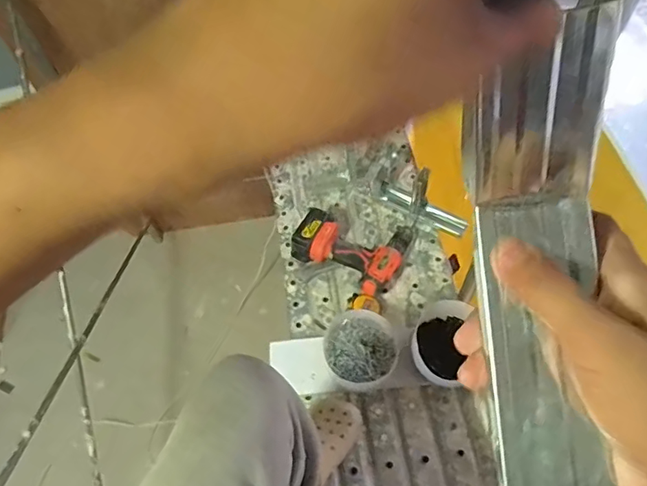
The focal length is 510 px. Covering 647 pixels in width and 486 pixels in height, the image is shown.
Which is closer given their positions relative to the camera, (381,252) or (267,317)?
(381,252)

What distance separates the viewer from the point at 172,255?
7.686 ft

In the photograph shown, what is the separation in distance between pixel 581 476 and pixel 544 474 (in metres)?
0.015

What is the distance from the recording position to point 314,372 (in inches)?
39.70

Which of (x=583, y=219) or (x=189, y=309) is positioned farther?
(x=189, y=309)

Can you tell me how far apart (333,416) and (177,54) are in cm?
90.7

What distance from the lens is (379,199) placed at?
126.7cm

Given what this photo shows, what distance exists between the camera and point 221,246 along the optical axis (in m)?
2.348

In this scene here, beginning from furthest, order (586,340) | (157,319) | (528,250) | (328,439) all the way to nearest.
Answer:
(157,319)
(328,439)
(528,250)
(586,340)

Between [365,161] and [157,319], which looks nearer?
[365,161]

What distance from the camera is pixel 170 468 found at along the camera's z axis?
478 mm

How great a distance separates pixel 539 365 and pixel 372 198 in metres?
1.055

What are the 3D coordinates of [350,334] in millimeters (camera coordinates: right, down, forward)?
(54, 184, 1017)

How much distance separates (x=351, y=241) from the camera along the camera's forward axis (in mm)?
1203

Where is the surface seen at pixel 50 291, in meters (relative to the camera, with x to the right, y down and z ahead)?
(-1.273, 0.226, 2.364)

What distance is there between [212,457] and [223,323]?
6.429 feet

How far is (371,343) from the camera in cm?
100.7

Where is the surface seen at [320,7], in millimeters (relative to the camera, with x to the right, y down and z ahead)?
(-1, -53, 114)

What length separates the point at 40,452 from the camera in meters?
2.048

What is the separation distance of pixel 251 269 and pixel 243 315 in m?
0.245

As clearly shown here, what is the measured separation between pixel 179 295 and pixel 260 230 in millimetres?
479

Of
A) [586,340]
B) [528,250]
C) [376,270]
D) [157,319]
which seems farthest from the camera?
[157,319]

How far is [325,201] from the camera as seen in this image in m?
1.256
